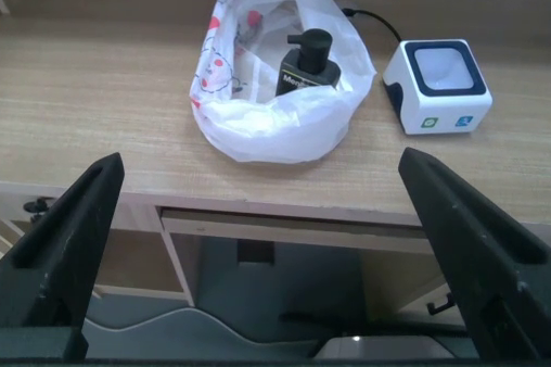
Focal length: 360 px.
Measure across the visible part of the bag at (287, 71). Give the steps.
Physical size ≈ 20.8 cm
Edges: (203, 46), (365, 96)
Apparent size = √((365 - 203)² + (96 - 46)²) = 170 px
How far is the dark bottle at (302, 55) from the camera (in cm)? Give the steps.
Physical size ≈ 5.4 cm
Edges: (299, 35), (308, 86)
Apparent size = √((308 - 299)² + (86 - 35)²) = 52 px
Depth = focal length × physical size / apparent size = 360 × 5.4 / 52 = 37.4 cm
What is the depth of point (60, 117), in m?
0.469
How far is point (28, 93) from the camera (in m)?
0.492
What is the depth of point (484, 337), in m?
0.085
